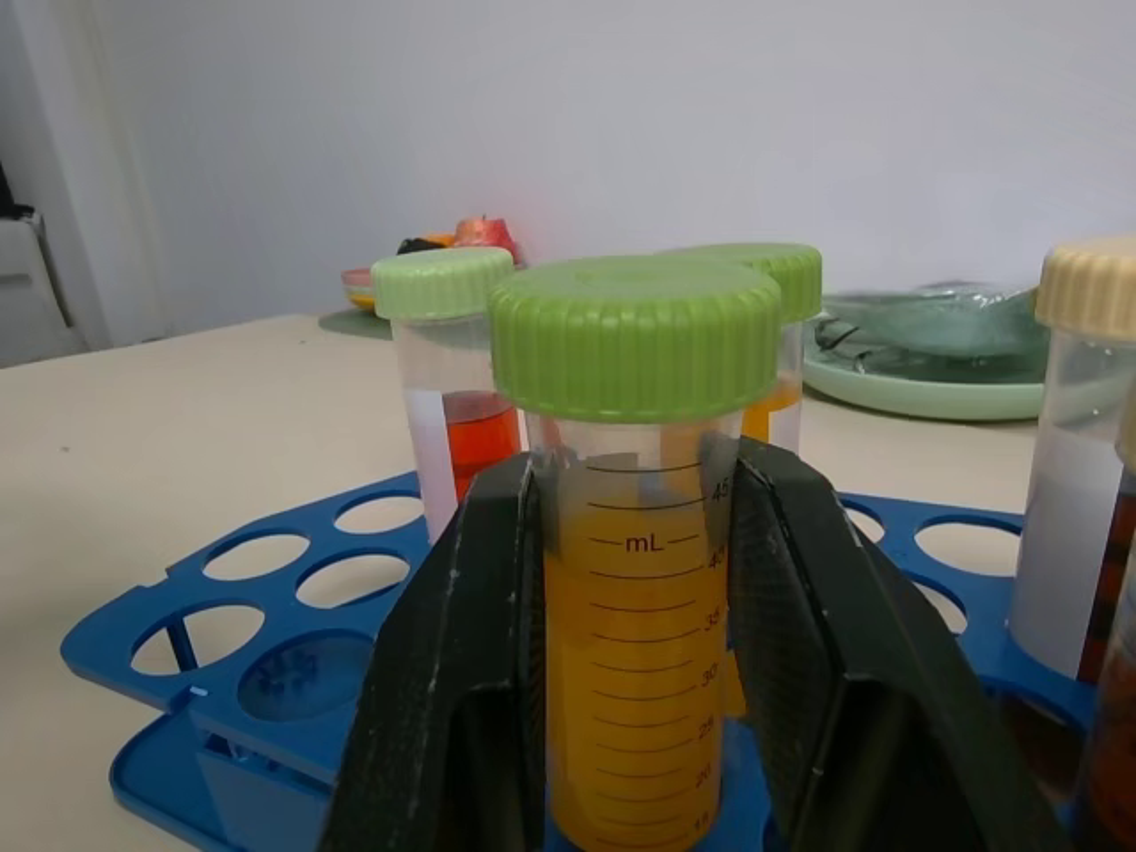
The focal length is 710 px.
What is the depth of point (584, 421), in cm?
7.5
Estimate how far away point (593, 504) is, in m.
0.083
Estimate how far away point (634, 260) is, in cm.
9.3
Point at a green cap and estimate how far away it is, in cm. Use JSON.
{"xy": [657, 338], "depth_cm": 7.1}
